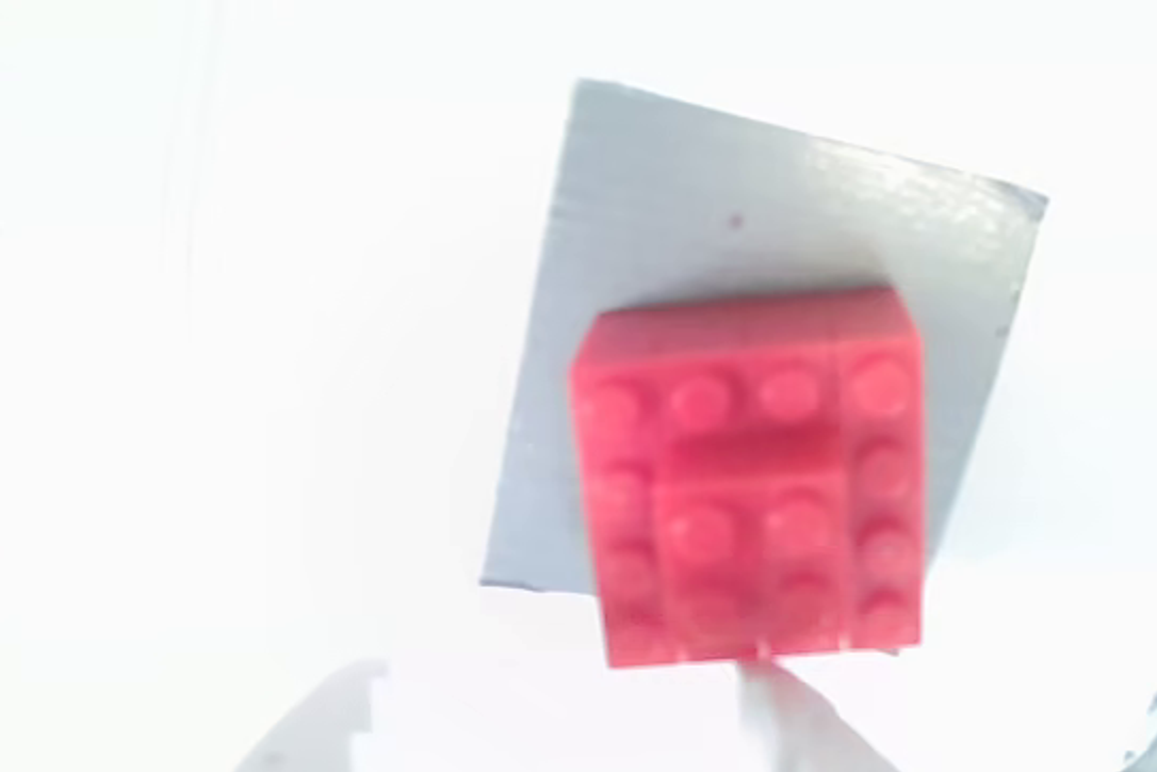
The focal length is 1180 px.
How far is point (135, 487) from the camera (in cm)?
13.6
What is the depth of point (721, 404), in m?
0.104
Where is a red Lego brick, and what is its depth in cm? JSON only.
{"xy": [748, 431], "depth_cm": 10.6}
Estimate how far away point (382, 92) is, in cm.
11.5
